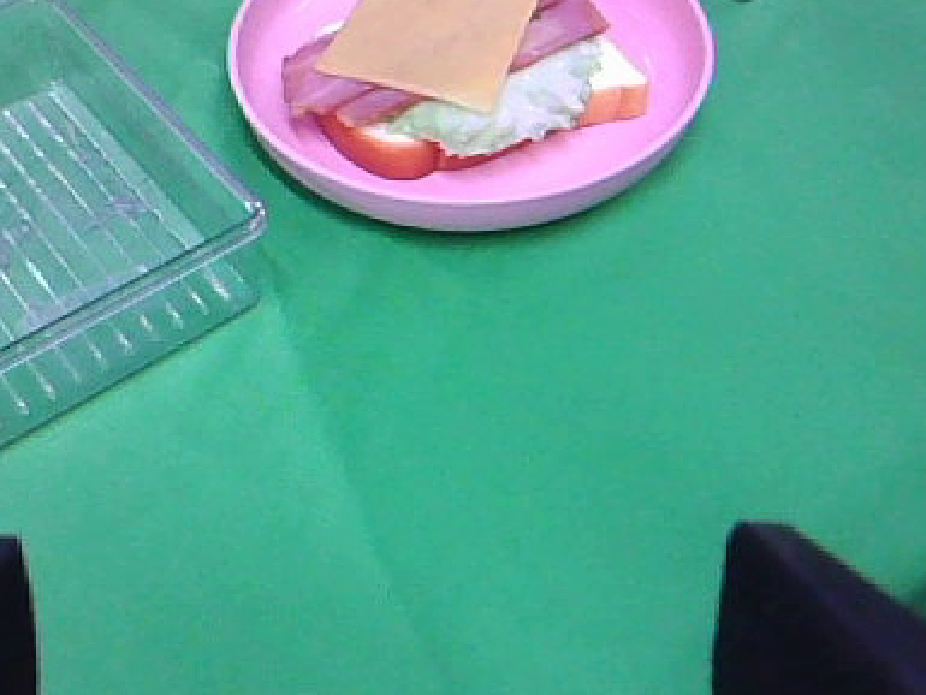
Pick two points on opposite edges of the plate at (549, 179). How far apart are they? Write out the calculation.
Physical size ≈ 20.8 cm
Edge pixels: (229, 64), (713, 64)
Size in pixels = 713 - 229 = 484 px
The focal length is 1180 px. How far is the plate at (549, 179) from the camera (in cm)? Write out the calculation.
Depth = focal length · physical size / size in pixels = 1180 · 20.8 / 484 = 50.7 cm
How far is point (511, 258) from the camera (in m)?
0.48
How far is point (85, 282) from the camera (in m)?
0.48
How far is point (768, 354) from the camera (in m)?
0.44
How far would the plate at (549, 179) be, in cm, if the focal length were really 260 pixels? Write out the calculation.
Depth = focal length · physical size / size in pixels = 260 · 20.8 / 484 = 11.2 cm
